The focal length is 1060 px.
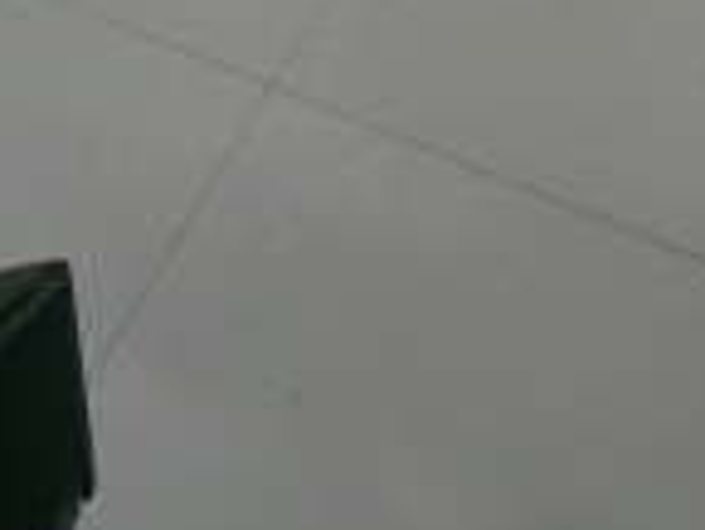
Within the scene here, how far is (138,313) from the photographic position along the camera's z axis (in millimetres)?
190

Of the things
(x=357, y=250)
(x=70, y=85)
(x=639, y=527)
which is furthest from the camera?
(x=70, y=85)

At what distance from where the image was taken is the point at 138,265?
194 mm

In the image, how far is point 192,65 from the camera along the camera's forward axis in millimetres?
208

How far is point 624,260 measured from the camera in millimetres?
177

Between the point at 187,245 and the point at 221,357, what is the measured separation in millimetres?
22

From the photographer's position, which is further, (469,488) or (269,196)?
(269,196)

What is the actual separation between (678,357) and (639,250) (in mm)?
20

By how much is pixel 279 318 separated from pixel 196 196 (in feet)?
0.10

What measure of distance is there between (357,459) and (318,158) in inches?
2.21

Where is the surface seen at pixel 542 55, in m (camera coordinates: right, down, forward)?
(0.036, -0.039, 0.194)

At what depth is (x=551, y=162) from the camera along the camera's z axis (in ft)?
0.61

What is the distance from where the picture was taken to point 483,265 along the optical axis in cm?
18.2

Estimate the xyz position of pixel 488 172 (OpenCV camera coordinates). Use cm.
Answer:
(2.5, -1.7, 18.8)

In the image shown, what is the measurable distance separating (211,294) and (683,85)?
0.09m

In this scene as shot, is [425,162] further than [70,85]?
No

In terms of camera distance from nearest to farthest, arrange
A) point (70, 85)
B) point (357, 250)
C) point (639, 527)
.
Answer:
point (639, 527), point (357, 250), point (70, 85)

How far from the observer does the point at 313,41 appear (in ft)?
0.67

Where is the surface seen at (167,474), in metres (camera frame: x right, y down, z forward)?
(-0.030, 0.034, 0.178)

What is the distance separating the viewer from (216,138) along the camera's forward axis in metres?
0.20

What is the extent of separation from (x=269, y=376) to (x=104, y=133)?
0.06 metres

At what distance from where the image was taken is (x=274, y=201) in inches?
7.62
